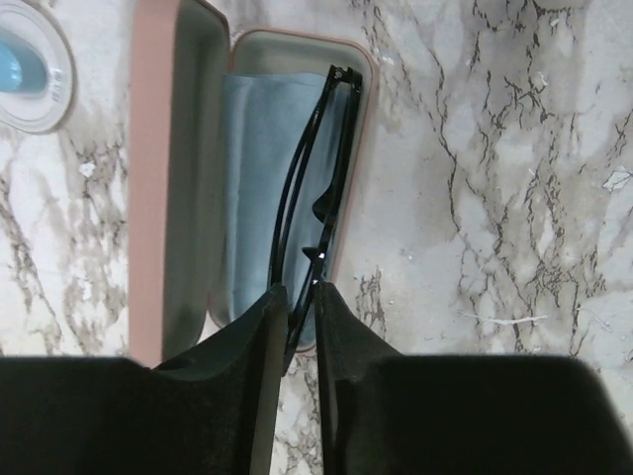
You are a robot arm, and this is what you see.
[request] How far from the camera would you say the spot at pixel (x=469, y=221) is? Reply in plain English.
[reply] Measured from the camera, the spot at pixel (x=469, y=221) is 19.1 cm away.
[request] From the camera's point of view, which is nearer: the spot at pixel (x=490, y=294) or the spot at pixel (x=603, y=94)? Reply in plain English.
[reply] Between the spot at pixel (x=490, y=294) and the spot at pixel (x=603, y=94), the one that comes first in depth is the spot at pixel (x=603, y=94).
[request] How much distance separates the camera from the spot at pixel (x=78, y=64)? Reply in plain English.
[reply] The camera is separated from the spot at pixel (x=78, y=64) by 21.6 cm.
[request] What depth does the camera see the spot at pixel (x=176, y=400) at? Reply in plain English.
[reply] The spot at pixel (x=176, y=400) has a depth from the camera of 4.1 cm.
